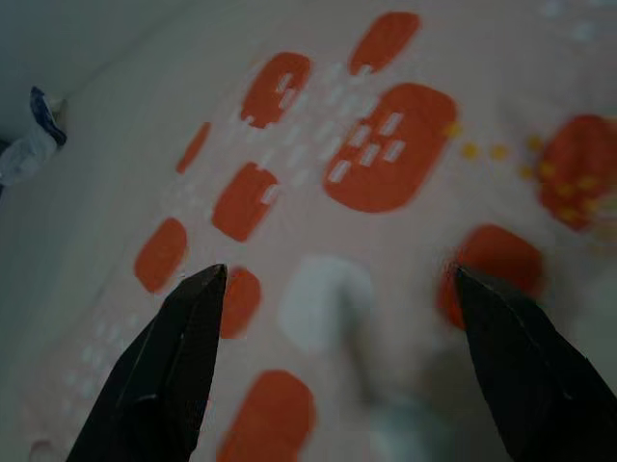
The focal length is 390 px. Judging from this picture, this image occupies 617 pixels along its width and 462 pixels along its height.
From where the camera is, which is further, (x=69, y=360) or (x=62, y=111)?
(x=62, y=111)

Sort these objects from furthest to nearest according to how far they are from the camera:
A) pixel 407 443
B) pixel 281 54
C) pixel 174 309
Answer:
pixel 281 54 > pixel 407 443 > pixel 174 309

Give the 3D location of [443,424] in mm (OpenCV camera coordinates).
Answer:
(73, 105, 210)

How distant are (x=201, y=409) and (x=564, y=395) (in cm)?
6.9

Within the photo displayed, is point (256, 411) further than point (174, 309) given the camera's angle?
Yes

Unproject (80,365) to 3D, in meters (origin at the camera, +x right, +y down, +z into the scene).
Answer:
(-0.195, 0.118, 0.340)

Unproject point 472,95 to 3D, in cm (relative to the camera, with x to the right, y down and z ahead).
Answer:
(10.5, -8.5, 24.8)

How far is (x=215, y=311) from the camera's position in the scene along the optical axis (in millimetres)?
101

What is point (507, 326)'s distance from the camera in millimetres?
84

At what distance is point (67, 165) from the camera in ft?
2.967

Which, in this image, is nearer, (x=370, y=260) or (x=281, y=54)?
(x=370, y=260)

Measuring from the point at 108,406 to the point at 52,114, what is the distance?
3.741 feet

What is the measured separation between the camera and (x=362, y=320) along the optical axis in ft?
0.737

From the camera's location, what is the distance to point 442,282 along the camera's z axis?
0.722ft

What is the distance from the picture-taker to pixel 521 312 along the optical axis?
0.082m

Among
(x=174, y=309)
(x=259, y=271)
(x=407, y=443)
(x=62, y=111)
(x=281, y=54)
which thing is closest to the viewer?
(x=174, y=309)

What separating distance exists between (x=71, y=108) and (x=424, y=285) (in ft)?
3.626

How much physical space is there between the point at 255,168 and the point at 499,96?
174mm

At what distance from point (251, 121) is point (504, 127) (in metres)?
0.193

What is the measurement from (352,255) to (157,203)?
224 millimetres

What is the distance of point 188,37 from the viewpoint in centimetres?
81.7

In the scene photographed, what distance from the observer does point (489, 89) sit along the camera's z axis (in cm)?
24.7

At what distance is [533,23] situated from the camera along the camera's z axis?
256 millimetres
